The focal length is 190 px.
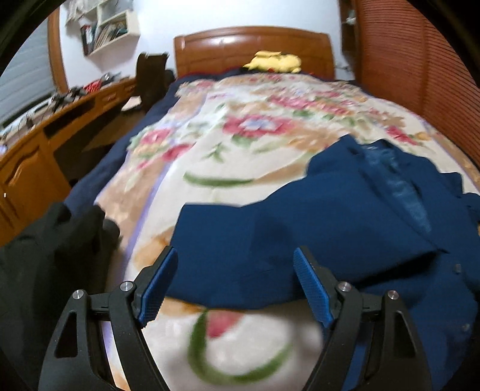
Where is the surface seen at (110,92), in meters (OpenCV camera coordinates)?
(-0.882, -0.769, 0.912)

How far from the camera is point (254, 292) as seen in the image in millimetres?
149

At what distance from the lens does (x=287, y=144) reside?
0.36m

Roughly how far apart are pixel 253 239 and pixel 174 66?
164.0cm

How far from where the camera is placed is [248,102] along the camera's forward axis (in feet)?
2.07

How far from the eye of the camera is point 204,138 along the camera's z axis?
0.40 meters

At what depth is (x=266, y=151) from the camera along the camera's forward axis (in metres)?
0.34

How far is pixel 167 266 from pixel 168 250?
0.01 metres

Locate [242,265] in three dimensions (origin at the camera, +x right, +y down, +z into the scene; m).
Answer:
(0.006, 0.057, 0.162)

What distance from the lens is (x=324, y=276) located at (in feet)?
0.25

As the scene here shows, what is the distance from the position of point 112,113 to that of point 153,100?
0.45m

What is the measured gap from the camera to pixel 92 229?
5.43 inches

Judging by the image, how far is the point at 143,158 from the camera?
0.38m

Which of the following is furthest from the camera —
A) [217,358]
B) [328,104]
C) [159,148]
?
[328,104]

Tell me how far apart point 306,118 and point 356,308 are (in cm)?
55.0

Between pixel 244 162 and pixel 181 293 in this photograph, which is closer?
pixel 181 293

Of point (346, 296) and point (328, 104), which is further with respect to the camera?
point (328, 104)
